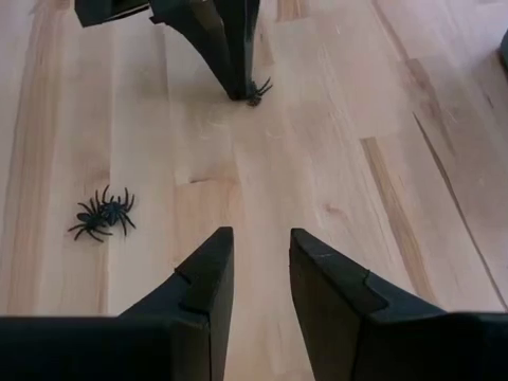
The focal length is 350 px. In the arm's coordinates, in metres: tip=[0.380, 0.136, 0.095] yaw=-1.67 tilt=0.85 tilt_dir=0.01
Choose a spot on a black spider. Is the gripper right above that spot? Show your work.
Black spider: pixel (254, 98)
Going straight down, the gripper lands at: (276, 303)
Offset right in the image ≈ -0.008 m
Offset up in the image ≈ 0.148 m
Image right, in the arm's axes = (cos(yaw), sin(yaw)) = (cos(-1.67), sin(-1.67)) = (-0.099, -0.995)
Image up, in the arm's axes = (-sin(yaw), cos(yaw)) = (0.995, -0.099)
Move = offset right * image right + offset up * image up = -0.008 * (-0.099, -0.995) + 0.148 * (0.995, -0.099) = (0.148, -0.007) m
Target = tip + move = (0.380, 0.136) + (0.148, -0.007) = (0.528, 0.129) m
Length of the move = sqrt(0.148^2 + (-0.007)^2) = 0.148 m
Lined up (within 0.02 m)? 0.148 >= 0.02, so no
